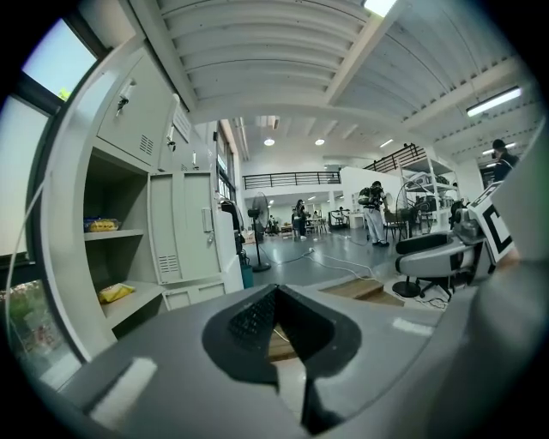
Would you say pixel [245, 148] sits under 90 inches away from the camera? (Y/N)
N
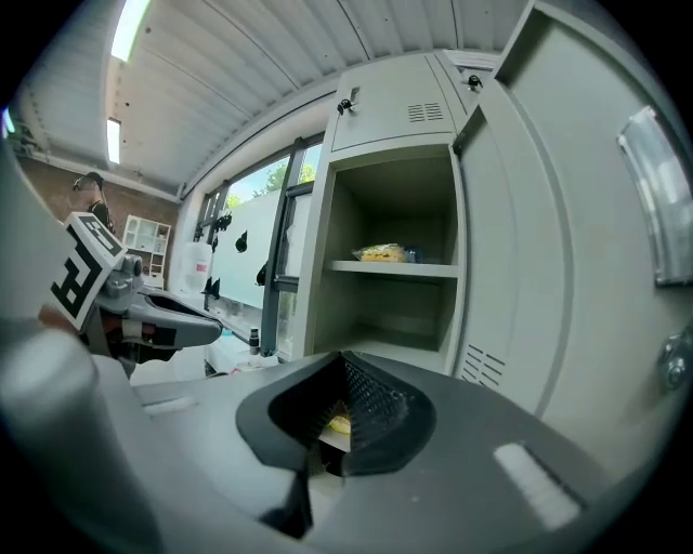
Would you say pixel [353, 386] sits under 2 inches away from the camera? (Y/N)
N
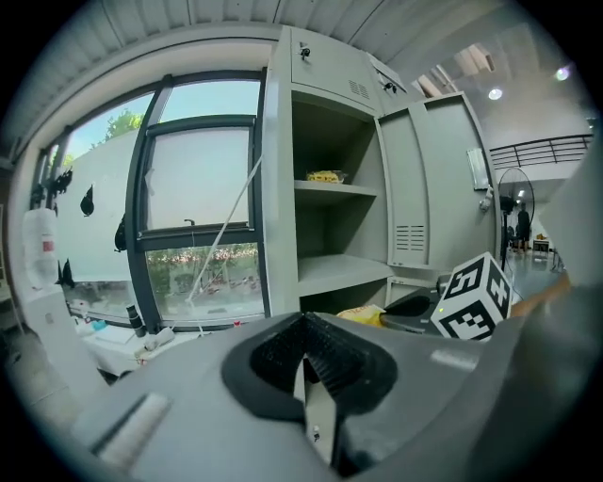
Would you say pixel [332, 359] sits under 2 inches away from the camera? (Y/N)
N
